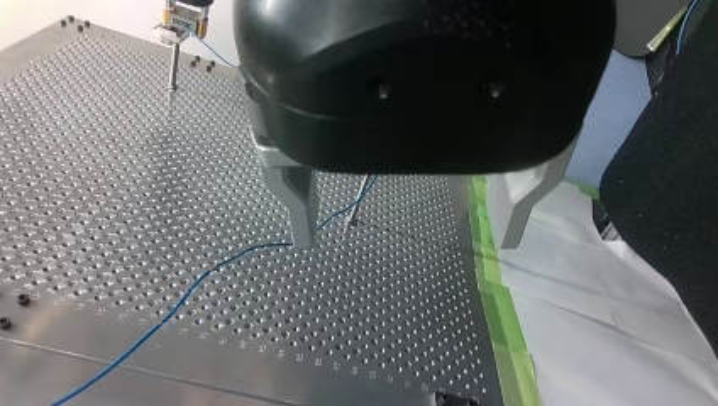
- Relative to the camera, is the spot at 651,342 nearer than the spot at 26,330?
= No
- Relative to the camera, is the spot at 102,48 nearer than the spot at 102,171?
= No
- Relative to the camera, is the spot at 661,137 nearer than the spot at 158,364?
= No
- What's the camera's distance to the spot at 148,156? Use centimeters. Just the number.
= 72.4
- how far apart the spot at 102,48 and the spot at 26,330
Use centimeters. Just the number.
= 64.3
